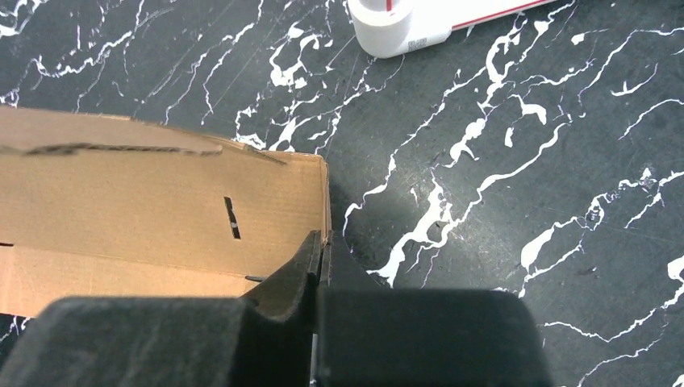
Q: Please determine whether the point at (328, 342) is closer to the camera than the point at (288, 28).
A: yes
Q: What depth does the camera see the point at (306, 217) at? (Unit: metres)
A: 0.184
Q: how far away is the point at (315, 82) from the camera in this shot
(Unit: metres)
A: 0.219
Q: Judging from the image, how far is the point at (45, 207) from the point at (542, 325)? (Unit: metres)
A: 0.301
